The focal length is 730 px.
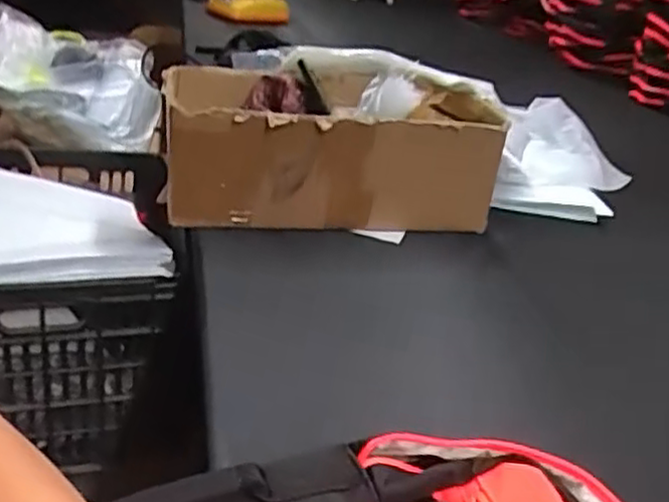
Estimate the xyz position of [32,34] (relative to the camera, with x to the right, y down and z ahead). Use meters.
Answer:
(-0.594, -0.426, 1.423)

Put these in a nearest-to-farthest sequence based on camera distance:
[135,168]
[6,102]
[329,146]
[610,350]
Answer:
[610,350], [329,146], [135,168], [6,102]

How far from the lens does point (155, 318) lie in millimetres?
847

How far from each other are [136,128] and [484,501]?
3.688 ft

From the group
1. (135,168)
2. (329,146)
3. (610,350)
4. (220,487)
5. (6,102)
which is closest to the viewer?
(220,487)

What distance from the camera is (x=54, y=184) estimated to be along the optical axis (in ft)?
3.49

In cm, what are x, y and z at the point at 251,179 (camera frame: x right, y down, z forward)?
(-9.6, -8.2, 83.2)

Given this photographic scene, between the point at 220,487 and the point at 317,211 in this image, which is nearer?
the point at 220,487

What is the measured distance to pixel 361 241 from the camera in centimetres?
90.5

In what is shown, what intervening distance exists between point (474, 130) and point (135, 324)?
458mm

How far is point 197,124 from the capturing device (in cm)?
81.6

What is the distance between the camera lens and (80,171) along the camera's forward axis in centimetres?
119.0

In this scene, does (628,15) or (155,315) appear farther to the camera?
(628,15)

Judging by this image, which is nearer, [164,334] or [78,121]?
[164,334]

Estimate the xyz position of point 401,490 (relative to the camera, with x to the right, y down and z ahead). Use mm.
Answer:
(43, 155, 469)

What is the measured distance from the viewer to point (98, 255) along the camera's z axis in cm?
84.0

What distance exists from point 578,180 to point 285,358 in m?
0.63

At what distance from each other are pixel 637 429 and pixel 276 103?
561 mm

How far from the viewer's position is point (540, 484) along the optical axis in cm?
45.5

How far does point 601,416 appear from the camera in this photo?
2.320 feet

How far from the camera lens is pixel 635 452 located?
2.350 feet

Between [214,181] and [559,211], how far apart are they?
1.660 ft

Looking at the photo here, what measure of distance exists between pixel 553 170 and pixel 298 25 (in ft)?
5.49
